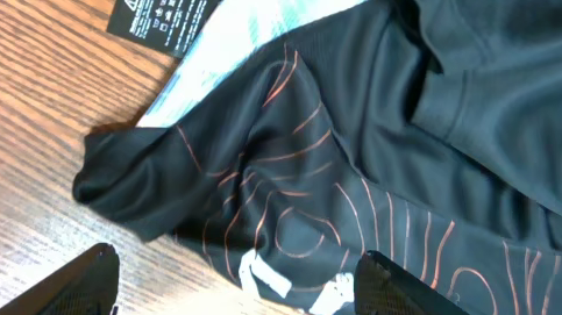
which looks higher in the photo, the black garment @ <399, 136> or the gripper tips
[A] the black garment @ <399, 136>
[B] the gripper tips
[A] the black garment @ <399, 136>
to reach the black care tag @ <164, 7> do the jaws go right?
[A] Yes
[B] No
[B] No
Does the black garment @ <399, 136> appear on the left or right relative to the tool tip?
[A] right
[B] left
[A] right
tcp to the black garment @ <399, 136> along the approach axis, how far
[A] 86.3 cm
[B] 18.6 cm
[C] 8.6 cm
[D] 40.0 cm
[C] 8.6 cm
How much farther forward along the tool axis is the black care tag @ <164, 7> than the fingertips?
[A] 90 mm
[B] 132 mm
[A] 90 mm
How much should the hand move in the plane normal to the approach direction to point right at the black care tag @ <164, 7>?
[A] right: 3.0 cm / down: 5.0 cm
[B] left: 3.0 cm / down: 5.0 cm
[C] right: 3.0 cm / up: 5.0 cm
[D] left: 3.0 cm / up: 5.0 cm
[D] left: 3.0 cm / up: 5.0 cm
